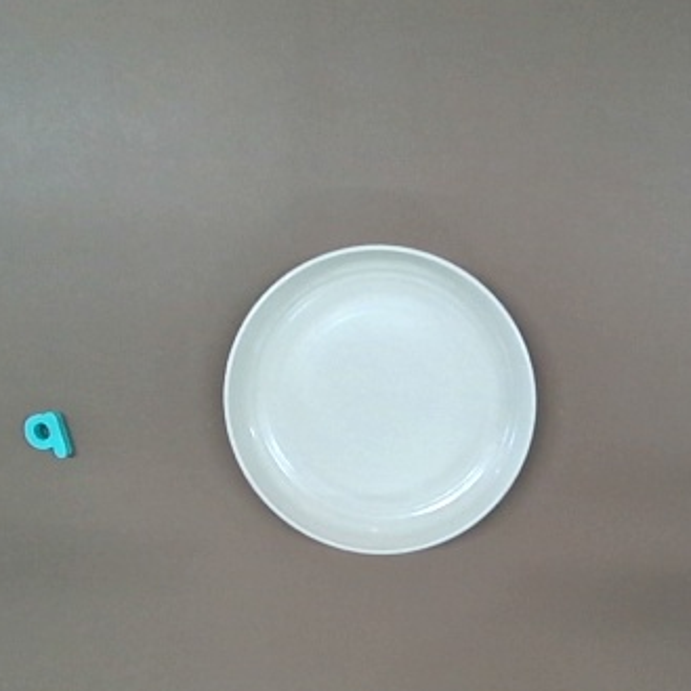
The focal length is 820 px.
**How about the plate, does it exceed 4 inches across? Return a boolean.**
True

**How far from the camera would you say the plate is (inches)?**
21.0 inches

